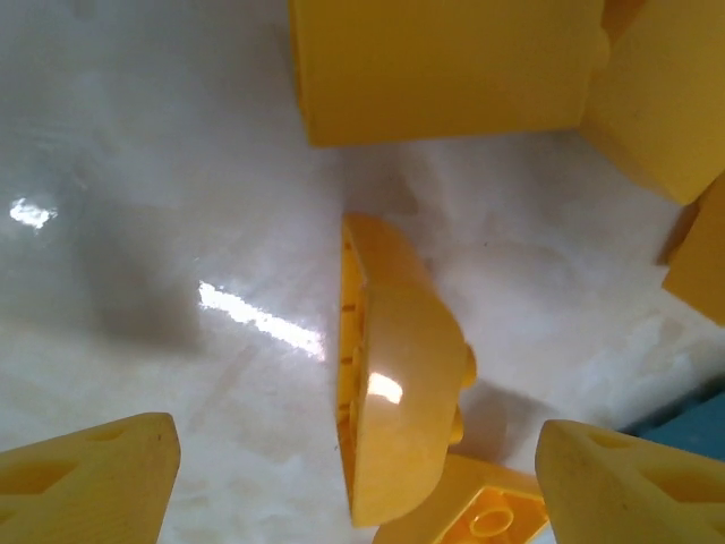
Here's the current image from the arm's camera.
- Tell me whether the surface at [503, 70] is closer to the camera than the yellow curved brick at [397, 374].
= Yep.
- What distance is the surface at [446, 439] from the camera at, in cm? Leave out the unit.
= 8.9
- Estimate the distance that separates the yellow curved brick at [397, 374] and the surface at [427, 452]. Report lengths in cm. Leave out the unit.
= 2.3
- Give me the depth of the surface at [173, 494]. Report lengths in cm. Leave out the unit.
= 13.0
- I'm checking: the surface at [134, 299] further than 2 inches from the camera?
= Yep.
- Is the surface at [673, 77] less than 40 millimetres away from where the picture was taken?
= Nope.
